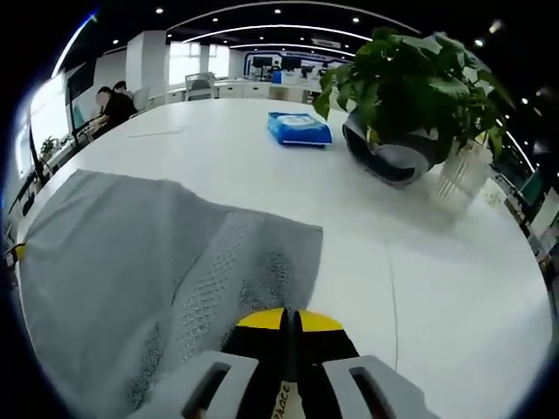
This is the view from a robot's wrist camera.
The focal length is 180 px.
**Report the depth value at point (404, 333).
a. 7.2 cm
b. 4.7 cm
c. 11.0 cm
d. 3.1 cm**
c

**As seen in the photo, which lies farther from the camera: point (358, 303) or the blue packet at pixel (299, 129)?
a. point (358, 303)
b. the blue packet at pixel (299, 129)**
b

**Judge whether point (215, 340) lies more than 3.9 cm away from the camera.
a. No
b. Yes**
b

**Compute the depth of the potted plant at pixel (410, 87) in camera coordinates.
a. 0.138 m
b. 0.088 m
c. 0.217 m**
a

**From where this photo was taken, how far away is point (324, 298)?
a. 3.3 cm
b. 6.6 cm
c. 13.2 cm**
c

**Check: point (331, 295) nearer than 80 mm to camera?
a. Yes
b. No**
b

